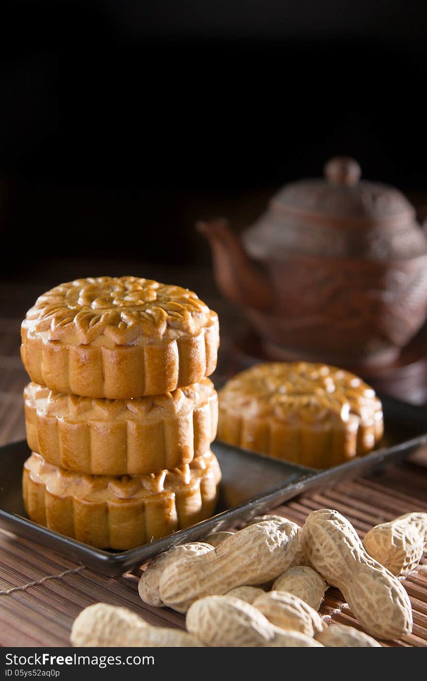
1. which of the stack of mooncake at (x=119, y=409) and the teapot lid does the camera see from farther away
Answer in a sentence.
The more distant is the teapot lid.
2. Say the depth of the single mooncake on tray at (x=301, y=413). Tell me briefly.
51.0cm or so.
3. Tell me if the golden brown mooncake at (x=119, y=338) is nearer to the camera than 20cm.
Nope.
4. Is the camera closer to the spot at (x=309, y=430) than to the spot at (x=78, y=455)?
Nope.
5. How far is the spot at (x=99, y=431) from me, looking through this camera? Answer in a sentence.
The spot at (x=99, y=431) sits about 43.1cm away.
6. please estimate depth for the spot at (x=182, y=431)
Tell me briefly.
Approximately 44.0cm.
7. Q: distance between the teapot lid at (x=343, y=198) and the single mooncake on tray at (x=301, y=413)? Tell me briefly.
Looks like 14.2cm.
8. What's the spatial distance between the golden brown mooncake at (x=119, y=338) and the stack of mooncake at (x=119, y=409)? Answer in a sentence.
That's roughly 2.5cm.
